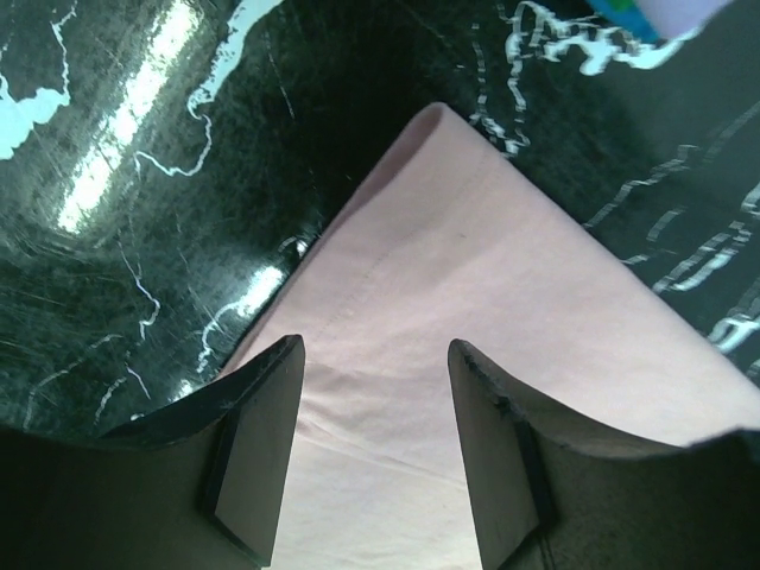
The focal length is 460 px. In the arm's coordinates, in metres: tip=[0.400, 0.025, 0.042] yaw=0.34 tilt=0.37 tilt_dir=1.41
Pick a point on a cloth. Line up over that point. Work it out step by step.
Cloth: pixel (447, 248)
Spot straight below the gripper: (363, 304)
Error right in the image ≈ 0.031 m
Error up in the image ≈ 0.020 m
Image right, in the arm's axes = (cos(yaw), sin(yaw)) = (cos(0.34), sin(0.34)) = (0.943, 0.333)
Image up, in the arm's axes = (-sin(yaw), cos(yaw)) = (-0.333, 0.943)
Move = error right × image right + error up × image up = 0.031 × (0.943, 0.333) + 0.020 × (-0.333, 0.943) = (0.023, 0.029) m
New position = tip + move = (0.400, 0.025) + (0.023, 0.029) = (0.423, 0.054) m
Distance to move = √(0.023² + 0.029²) = 0.037 m
Lined up before moving (within 0.02 m)? 0.037 ≥ 0.02, so no
